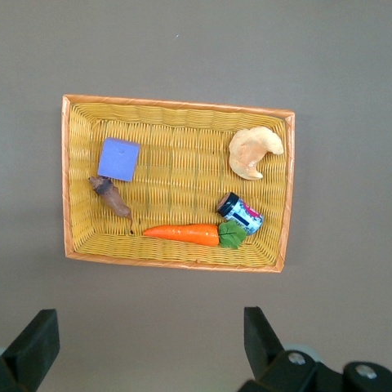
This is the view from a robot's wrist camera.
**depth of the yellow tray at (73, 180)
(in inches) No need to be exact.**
21in

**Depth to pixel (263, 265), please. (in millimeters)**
579mm

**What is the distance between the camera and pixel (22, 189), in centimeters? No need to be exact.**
59cm

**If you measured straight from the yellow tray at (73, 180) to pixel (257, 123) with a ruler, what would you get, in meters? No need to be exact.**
0.33m

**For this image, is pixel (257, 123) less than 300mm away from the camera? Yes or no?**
no

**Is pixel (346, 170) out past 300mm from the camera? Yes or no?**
yes

